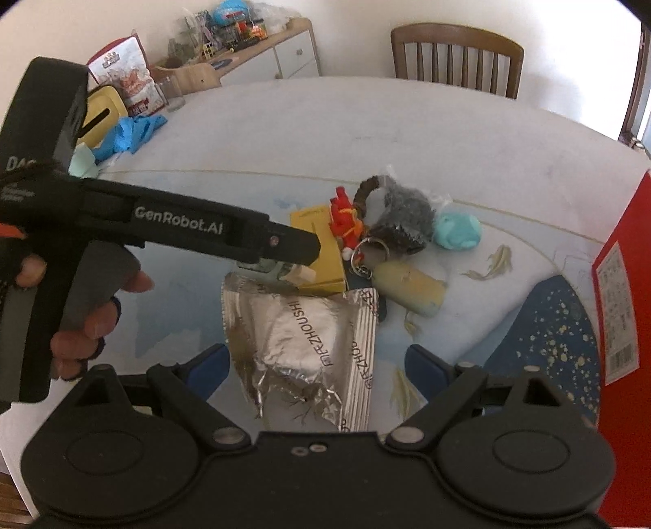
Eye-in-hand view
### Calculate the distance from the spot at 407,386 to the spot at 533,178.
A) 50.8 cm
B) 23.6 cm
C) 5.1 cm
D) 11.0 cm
B

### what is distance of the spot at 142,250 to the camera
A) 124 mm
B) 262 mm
B

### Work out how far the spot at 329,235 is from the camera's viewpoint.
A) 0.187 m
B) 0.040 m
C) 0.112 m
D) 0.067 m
A

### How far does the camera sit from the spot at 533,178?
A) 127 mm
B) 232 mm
B

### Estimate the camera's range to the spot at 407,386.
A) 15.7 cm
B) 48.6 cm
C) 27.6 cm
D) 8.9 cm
A

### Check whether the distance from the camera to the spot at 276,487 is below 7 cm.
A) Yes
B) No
A

